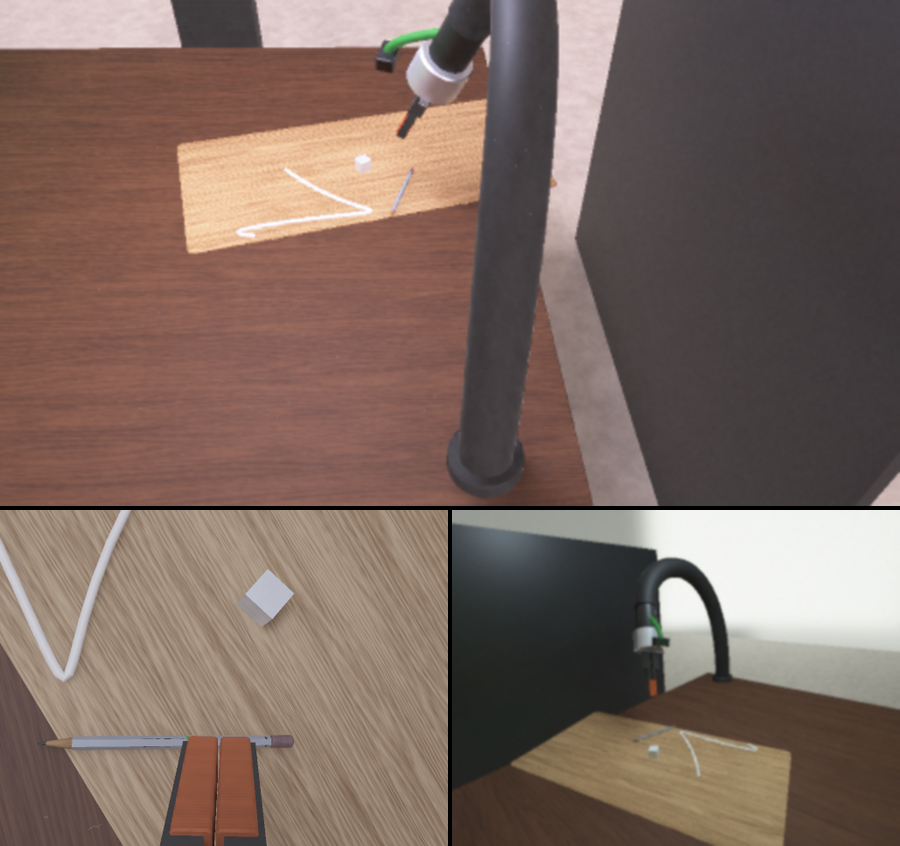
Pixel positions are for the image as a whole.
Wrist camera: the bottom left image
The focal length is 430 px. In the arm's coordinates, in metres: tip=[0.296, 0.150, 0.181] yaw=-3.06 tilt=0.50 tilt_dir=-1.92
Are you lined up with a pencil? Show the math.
Pencil: pixel (156, 742)
Going straight down, the gripper lands at: (178, 743)
Offset right in the picture ≈ -0.012 m
Offset up in the picture ≈ 0.001 m
Picture right, in the arm's axes = (cos(yaw), sin(yaw)) = (cos(-3.06), sin(-3.06)) = (-0.997, -0.082)
Picture up, in the arm's axes = (-sin(yaw), cos(yaw)) = (0.082, -0.997)
Move = offset right * picture right + offset up * picture up = -0.012 * (-0.997, -0.082) + 0.001 * (0.082, -0.997) = (0.012, 0.000) m
New position = tip + move = (0.296, 0.150) + (0.012, 0.000) = (0.308, 0.150) m
Distance to move = sqrt(0.012^2 + 0.000^2) = 0.012 m
Lined up (within 0.02 m)? 0.012 < 0.02, so yes
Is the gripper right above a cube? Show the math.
Cube: pixel (265, 598)
Going straight down, the gripper lands at: (178, 743)
Offset right in the picture ≈ 0.046 m
Offset up in the picture ≈ 0.084 m
Picture right, in the arm's axes = (cos(yaw), sin(yaw)) = (cos(-3.06), sin(-3.06)) = (-0.997, -0.082)
Picture up, in the arm's axes = (-sin(yaw), cos(yaw)) = (0.082, -0.997)
Move = offset right * picture right + offset up * picture up = 0.046 * (-0.997, -0.082) + 0.084 * (0.082, -0.997) = (-0.039, -0.088) m
New position = tip + move = (0.296, 0.150) + (-0.039, -0.088) = (0.257, 0.062) m
Distance to move = sqrt((-0.039)^2 + (-0.088)^2) = 0.096 m
Lined up (within 0.02 m)? 0.096 >= 0.02, so no
